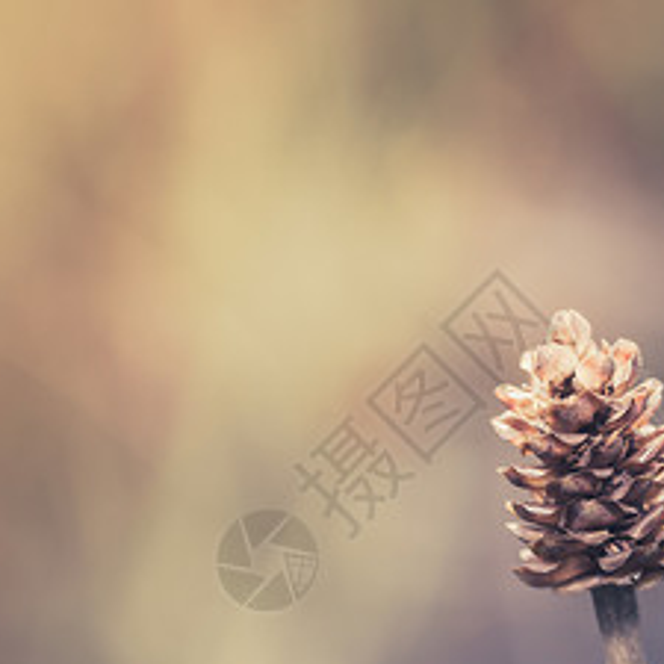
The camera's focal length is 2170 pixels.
- What depth would a depth sensor at the camera report for the brown seed pod located at [594, 467] in centimeters? Number only.
= 15
